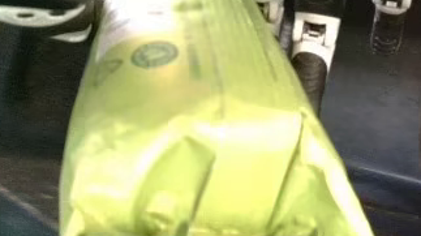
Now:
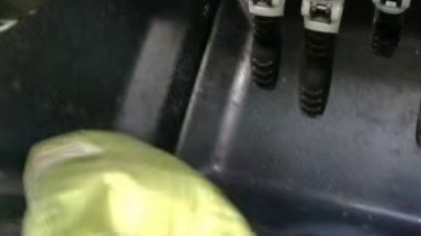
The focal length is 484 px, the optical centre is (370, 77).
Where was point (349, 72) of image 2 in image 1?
[361, 64]
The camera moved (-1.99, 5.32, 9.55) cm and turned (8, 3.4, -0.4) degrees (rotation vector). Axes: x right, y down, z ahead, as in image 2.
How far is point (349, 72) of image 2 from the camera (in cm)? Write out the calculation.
Same point in image 1: (361, 64)
Lens distortion: small
With the camera's turn undone = (361, 64) rotated by (-8, -3.4, 0.4) degrees = (332, 132)
Disparity in y = 132 − 72 = 60 px
Pixels from centre = 132 − 77 = 55 px
Depth = (focal length × move down − pixels from centre × move ahead) ÷ disparity = (484 × 5.32 − 55 × 9.55) ÷ 60 = (2574.88 − 525.25) ÷ 60 = 2049.63 ÷ 60 = 34.2 cm
